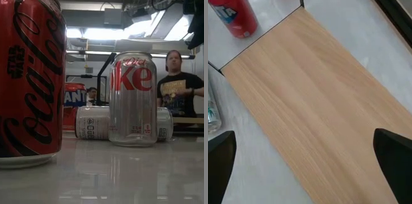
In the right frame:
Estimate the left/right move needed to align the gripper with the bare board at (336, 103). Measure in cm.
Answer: 7.5 centimetres to the right.
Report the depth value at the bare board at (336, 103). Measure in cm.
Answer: 33.3 centimetres.
